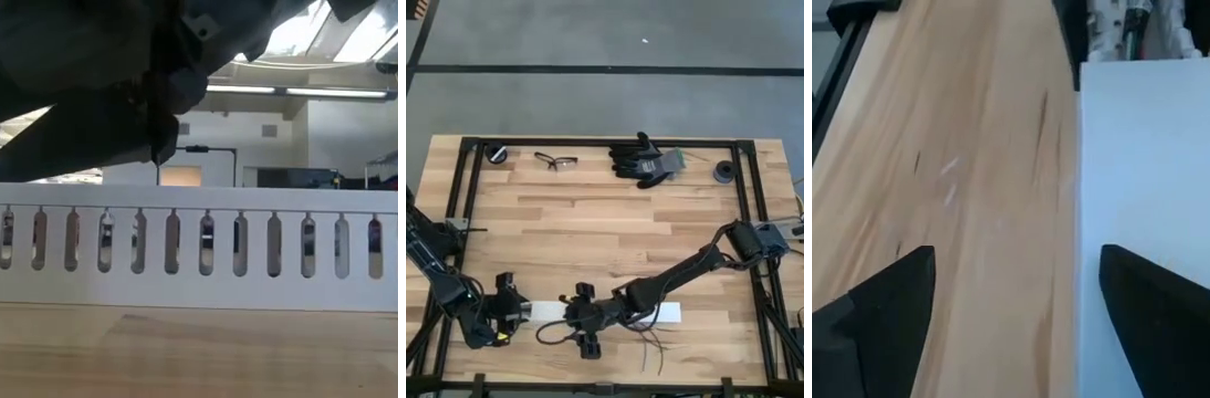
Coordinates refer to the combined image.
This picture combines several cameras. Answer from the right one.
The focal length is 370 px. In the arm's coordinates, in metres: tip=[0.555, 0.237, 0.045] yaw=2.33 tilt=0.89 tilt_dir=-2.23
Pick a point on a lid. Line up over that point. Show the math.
Lid: at (1154, 148)
Spot straight below the gripper: (1038, 313)
Gap right in the picture ~ 0.045 m
Gap up in the picture ~ 0.040 m
Picture right, in the arm's axes = (cos(yaw), sin(yaw)) = (cos(2.33), sin(2.33)) = (-0.688, 0.725)
Picture up, in the arm's axes = (-sin(yaw), cos(yaw)) = (-0.725, -0.688)
Move = gap right * picture right + gap up * picture up = 0.045 * (-0.688, 0.725) + 0.040 * (-0.725, -0.688) = (-0.060, 0.005) m
Target = tip + move = (0.555, 0.237) + (-0.060, 0.005) = (0.495, 0.242) m
Length of the move = sqrt((-0.060)**2 + 0.005**2) = 0.060 m
Lined up already (within 0.02 m)? 0.060 >= 0.02, so no
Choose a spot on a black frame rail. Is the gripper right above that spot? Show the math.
Black frame rail: at (820, 102)
Spot straight below the gripper: (1038, 313)
Gap right in the picture ~ -0.131 m
Gap up in the picture ~ 0.137 m
Picture right, in the arm's axes = (cos(yaw), sin(yaw)) = (cos(2.33), sin(2.33)) = (-0.688, 0.725)
Picture up, in the arm's axes = (-sin(yaw), cos(yaw)) = (-0.725, -0.688)
Move = gap right * picture right + gap up * picture up = -0.131 * (-0.688, 0.725) + 0.137 * (-0.725, -0.688) = (-0.009, -0.189) m
Target = tip + move = (0.555, 0.237) + (-0.009, -0.189) = (0.546, 0.048) m
Length of the move = sqrt((-0.009)**2 + (-0.189)**2) = 0.189 m
Lined up (within 0.02 m)? 0.189 >= 0.02, so no
